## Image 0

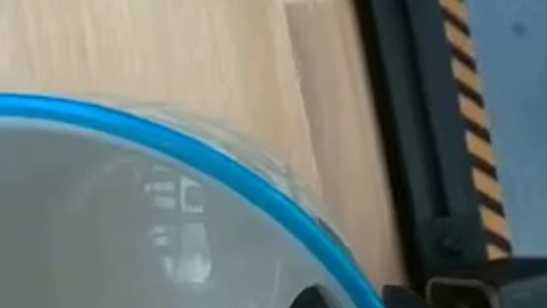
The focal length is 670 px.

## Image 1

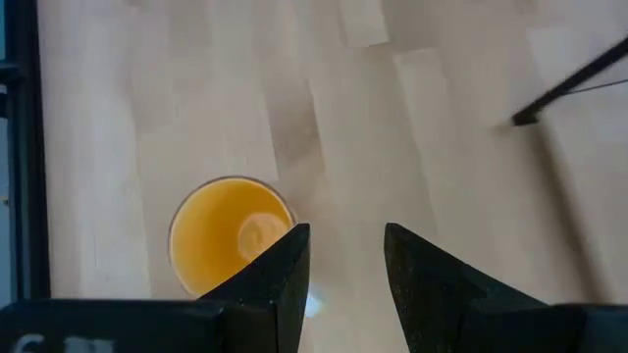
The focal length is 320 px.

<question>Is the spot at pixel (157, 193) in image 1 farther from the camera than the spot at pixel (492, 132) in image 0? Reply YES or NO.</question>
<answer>NO</answer>
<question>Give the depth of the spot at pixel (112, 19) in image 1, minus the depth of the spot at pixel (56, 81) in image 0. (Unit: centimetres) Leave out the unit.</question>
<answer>17.0</answer>
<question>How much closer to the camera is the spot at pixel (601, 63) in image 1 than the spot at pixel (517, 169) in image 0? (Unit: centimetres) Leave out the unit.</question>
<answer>90.9</answer>
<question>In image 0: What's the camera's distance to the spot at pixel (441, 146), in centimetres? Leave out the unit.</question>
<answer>24.4</answer>
